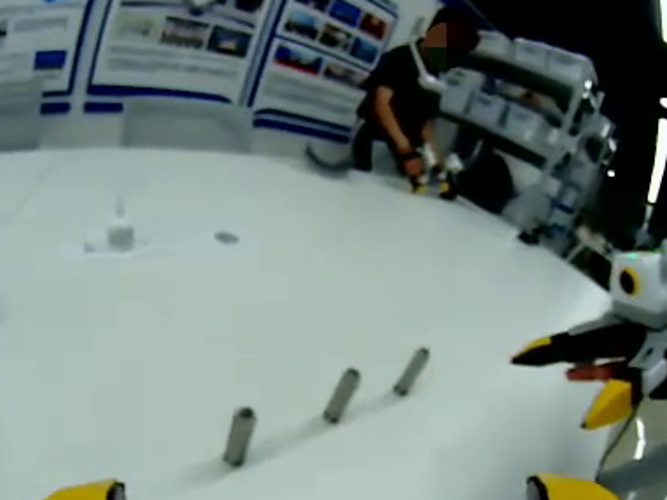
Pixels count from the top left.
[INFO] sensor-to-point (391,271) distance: 64.1 cm
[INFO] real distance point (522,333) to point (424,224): 49.5 cm
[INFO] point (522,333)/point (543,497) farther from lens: Point (522,333)
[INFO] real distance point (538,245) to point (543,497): 174.2 cm
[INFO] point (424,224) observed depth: 104.0 cm
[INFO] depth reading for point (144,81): 170.6 cm
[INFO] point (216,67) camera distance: 192.7 cm
